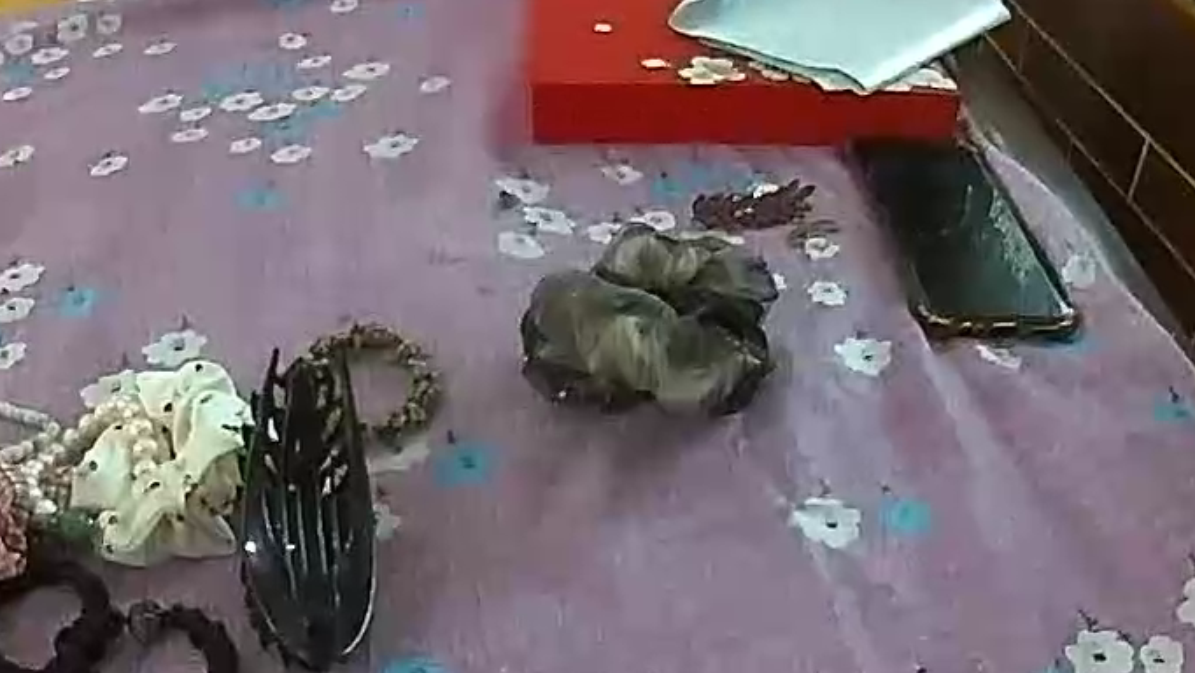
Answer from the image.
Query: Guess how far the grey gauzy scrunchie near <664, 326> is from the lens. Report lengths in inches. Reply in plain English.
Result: Seen from the camera, the grey gauzy scrunchie near <664, 326> lies at a depth of 14.2 in.
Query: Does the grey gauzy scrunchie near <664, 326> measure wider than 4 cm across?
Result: yep
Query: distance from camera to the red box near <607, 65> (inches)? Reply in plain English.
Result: The distance between the lens and the red box near <607, 65> is 21.4 in.
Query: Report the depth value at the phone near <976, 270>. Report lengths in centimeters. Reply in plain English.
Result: Relative to the camera, the phone near <976, 270> sits at a depth of 46.4 cm.
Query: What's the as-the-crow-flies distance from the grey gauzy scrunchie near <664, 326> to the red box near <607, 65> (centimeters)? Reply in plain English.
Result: The Euclidean distance from the grey gauzy scrunchie near <664, 326> to the red box near <607, 65> measures 24.6 cm.
